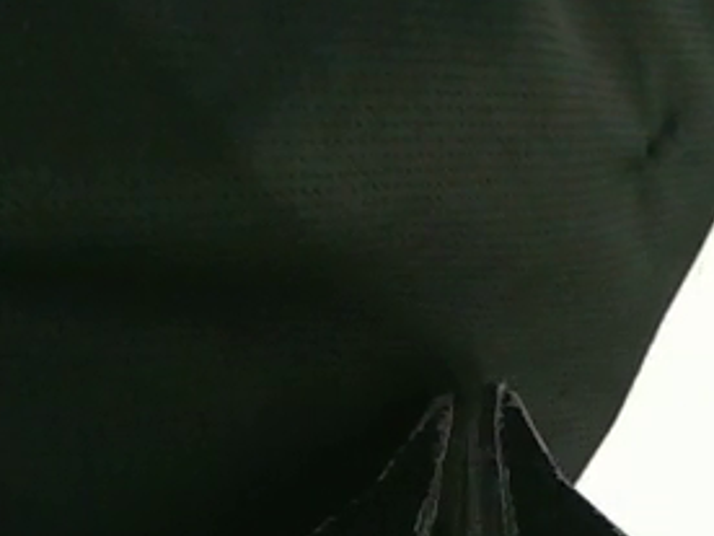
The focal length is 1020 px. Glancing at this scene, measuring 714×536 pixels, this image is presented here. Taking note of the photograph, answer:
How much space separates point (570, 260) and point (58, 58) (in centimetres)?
7.9

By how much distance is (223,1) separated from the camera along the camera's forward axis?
4.13 inches

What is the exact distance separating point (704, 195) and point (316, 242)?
0.095 meters

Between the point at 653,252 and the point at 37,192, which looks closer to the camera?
the point at 37,192

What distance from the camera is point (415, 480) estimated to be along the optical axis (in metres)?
0.108

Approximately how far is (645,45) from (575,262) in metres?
0.038

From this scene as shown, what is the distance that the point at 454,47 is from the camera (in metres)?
0.125

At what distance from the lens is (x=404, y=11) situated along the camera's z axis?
120 mm

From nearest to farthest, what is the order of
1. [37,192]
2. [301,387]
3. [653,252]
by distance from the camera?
[37,192] → [301,387] → [653,252]

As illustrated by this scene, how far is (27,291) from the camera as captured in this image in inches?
3.95

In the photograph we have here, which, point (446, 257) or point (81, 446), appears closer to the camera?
point (81, 446)

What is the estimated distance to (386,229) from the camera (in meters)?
0.123

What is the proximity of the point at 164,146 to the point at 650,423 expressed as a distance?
0.167 metres

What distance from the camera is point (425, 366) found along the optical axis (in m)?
0.135

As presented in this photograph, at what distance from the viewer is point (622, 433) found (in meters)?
0.228

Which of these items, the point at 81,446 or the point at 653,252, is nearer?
the point at 81,446

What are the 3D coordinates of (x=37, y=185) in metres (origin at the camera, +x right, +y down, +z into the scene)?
(-0.029, -0.008, 0.097)

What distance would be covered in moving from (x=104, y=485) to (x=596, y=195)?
8.0 centimetres

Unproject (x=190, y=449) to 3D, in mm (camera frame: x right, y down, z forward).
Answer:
(-18, 20, 114)

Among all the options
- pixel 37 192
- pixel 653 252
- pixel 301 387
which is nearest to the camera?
pixel 37 192

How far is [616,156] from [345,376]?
5.6 centimetres

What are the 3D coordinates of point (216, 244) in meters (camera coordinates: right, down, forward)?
(-0.015, -0.002, 0.110)

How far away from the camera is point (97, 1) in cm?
9.7
